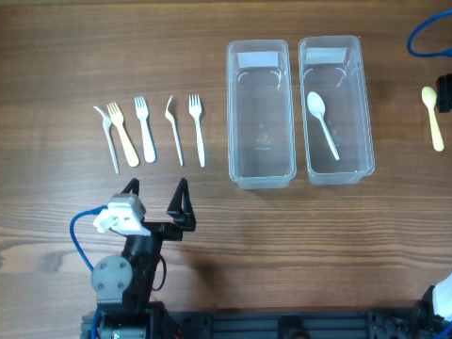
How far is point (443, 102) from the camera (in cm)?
81.3
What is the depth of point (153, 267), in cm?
67.9
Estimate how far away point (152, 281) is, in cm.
67.7
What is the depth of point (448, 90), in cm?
78.8
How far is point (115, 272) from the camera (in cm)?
58.8
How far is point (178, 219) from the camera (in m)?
0.691
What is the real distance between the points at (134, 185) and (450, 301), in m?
0.550
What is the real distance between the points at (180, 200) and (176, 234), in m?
0.059
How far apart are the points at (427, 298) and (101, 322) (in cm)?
51.9
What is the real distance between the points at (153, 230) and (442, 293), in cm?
46.0
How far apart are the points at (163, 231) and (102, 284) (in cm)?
12.3
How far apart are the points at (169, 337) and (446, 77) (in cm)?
67.1
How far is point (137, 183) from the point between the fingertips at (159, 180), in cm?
4.7
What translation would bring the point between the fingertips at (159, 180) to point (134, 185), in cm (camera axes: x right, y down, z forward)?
-4.7, 0.8, 0.8
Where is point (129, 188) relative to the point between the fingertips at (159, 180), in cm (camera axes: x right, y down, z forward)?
-5.1, 1.5, -0.4
